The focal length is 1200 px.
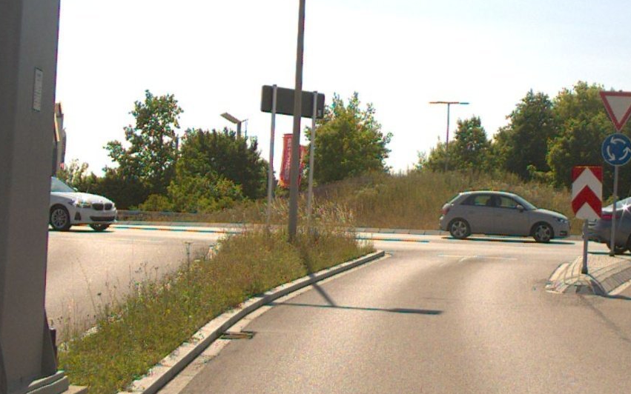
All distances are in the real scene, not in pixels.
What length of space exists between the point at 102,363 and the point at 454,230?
27.7 m

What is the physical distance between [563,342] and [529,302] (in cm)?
381

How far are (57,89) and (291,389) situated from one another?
3056mm

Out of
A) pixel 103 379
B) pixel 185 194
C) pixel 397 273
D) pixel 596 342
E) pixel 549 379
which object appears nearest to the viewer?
pixel 103 379

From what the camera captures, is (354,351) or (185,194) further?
(185,194)

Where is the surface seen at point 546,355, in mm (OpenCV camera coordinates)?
(2013, 1317, 10378)

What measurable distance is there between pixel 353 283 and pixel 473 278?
8.18 feet

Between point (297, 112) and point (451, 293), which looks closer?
point (451, 293)

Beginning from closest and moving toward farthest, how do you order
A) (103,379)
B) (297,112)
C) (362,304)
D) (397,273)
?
(103,379) < (362,304) < (397,273) < (297,112)

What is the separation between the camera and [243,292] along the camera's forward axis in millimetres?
13287

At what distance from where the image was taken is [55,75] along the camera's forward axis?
21.5 ft

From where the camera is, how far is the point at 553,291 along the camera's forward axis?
1750cm

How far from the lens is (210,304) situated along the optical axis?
12.3 meters

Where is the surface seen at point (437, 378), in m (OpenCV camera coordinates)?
(0.93, 1.32, 9.14)

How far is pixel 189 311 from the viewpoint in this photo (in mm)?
10926

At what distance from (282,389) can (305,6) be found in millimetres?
14649

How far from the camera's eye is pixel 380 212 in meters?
47.5

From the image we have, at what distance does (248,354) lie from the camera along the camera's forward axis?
10.1 m

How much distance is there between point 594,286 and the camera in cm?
1683

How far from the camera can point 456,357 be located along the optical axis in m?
10.2

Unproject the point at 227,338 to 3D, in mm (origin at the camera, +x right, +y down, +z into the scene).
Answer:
(-818, 1252, 11197)

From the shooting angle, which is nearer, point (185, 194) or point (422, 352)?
point (422, 352)

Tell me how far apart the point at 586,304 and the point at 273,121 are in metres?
9.55
